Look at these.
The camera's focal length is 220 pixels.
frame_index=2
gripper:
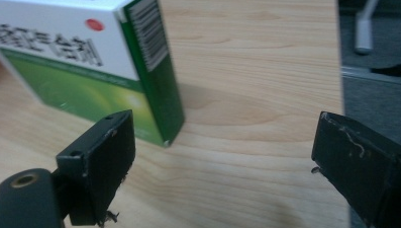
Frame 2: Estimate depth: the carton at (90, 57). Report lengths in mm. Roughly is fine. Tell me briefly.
113mm or so.
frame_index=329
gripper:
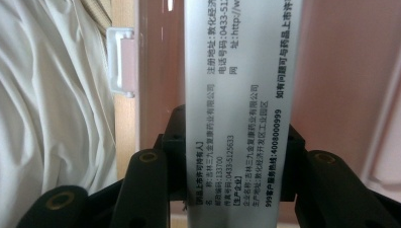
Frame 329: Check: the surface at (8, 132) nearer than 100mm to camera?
No
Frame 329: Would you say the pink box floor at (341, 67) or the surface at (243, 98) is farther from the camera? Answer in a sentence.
The pink box floor at (341, 67) is the farther one.
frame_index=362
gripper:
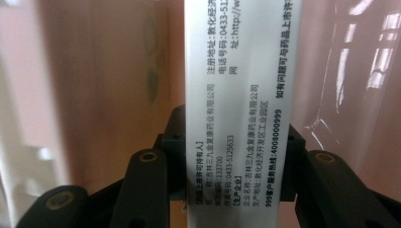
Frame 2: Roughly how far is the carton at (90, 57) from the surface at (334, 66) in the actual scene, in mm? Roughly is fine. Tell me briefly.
About 193mm apart.
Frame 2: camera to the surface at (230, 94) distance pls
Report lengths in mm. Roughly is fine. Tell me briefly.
Around 180mm.
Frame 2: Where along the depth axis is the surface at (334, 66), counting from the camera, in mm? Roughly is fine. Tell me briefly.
Maybe 192mm.
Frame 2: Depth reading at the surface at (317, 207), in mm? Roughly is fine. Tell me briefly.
Close to 114mm.
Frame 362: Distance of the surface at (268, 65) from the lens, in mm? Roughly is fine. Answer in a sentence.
That's 63mm.
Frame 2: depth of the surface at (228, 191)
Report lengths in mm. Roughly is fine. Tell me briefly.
Depth: 125mm.
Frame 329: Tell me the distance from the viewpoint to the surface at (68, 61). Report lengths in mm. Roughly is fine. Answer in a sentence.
It's about 257mm away.
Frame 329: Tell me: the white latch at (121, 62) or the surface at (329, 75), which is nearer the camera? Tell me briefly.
The white latch at (121, 62), by the look of it.
